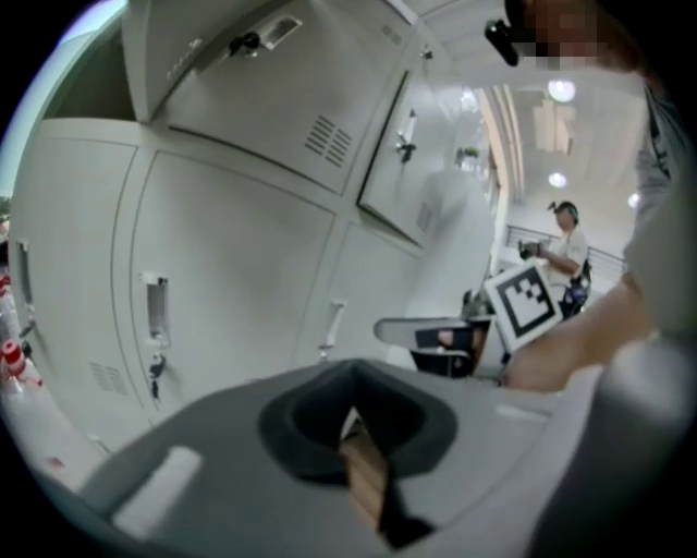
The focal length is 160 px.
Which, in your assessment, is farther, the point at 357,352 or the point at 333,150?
the point at 357,352

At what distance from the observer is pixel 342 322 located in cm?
33.1

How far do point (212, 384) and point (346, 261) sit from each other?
1.059ft

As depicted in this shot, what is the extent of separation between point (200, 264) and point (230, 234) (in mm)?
53

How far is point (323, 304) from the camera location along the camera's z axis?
11.40 inches

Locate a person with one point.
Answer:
(565, 245)

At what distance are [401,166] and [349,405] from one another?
37.1cm

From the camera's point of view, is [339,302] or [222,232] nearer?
[222,232]

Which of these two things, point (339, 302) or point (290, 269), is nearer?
point (290, 269)

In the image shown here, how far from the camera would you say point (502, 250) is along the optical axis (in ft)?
13.38

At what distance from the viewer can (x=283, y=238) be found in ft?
0.71

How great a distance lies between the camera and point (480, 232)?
0.55m

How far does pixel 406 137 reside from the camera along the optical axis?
0.850 ft

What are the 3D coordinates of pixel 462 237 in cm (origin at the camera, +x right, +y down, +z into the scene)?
(35.8, -13.9, 45.8)

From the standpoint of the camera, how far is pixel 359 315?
0.35 m

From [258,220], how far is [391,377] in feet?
0.72

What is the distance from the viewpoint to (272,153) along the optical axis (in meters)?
0.17

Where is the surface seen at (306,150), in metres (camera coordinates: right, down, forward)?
(-0.061, -0.181, 0.191)
